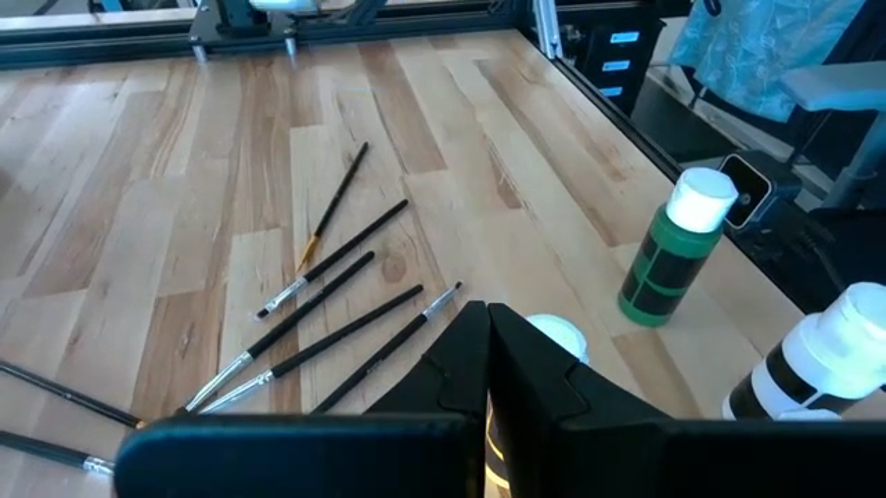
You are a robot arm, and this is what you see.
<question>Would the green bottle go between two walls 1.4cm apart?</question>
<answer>no</answer>
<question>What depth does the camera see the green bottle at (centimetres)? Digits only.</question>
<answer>22.6</answer>
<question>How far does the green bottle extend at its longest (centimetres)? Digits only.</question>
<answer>10.0</answer>
